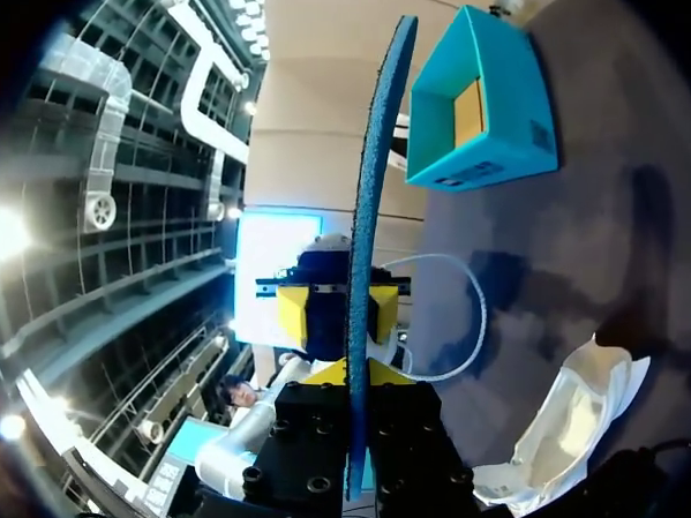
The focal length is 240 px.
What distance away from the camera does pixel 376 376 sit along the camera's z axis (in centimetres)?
9.0

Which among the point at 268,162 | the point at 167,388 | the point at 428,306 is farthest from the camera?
the point at 167,388

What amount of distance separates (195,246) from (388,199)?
5702 mm

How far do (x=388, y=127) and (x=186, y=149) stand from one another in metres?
6.38

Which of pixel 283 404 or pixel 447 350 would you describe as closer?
pixel 283 404

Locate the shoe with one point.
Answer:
[563, 436]

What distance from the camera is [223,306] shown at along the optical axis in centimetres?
644.6

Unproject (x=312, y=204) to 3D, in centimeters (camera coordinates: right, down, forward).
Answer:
(-27.2, -43.9, 192.3)

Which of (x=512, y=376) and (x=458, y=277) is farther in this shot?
(x=458, y=277)

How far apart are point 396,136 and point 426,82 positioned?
104.9cm

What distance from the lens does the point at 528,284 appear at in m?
0.30

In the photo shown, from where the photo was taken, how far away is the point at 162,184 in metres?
3.98

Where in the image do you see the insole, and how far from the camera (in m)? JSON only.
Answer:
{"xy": [373, 216], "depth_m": 0.076}

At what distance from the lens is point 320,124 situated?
5.813 feet

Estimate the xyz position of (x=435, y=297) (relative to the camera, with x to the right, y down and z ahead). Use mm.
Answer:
(267, 112, 683)

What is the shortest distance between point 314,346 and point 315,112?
2009 millimetres

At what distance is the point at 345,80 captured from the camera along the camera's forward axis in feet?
5.51

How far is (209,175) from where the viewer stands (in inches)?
202.05

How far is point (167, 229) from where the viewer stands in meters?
4.60
